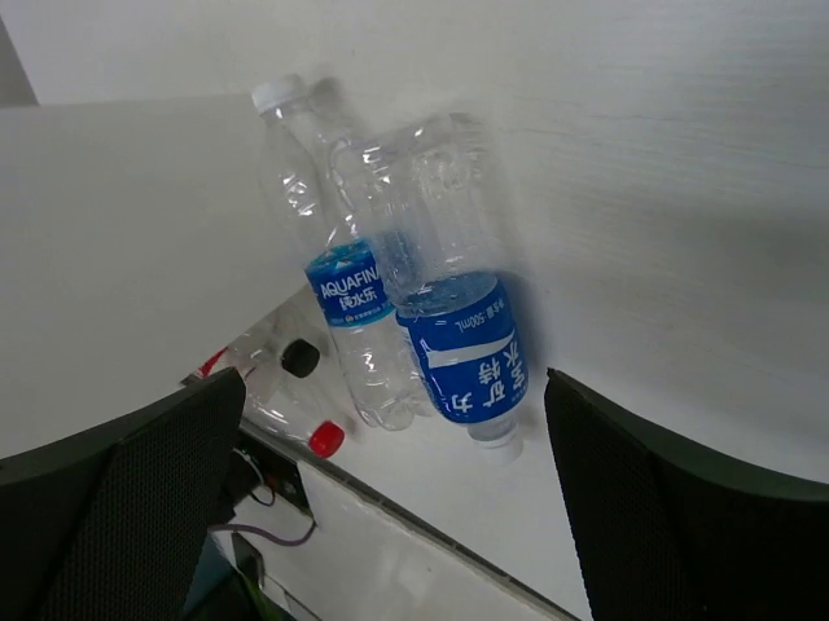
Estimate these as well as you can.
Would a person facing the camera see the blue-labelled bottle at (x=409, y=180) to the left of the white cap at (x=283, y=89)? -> yes
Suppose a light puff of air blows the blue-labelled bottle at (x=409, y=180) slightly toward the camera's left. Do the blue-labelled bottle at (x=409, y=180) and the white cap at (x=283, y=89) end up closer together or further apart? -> closer together
